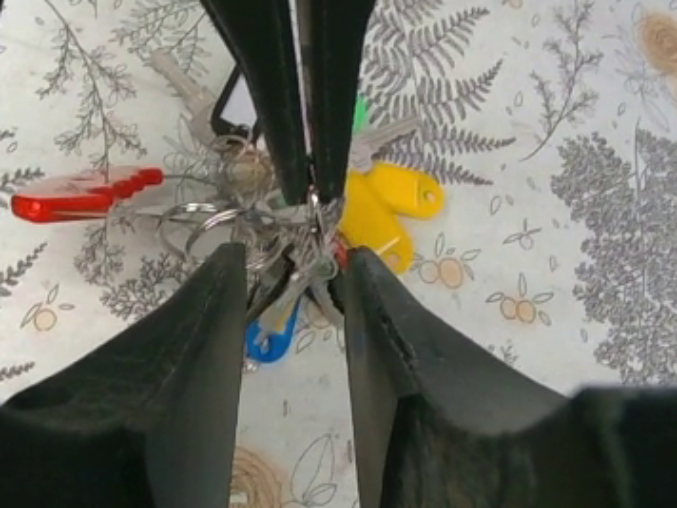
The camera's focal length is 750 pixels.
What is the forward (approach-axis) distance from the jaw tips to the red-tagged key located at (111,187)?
3.5 inches
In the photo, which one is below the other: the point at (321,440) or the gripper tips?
The point at (321,440)
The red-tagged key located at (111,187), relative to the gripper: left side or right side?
Left
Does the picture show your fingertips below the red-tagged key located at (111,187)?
Yes
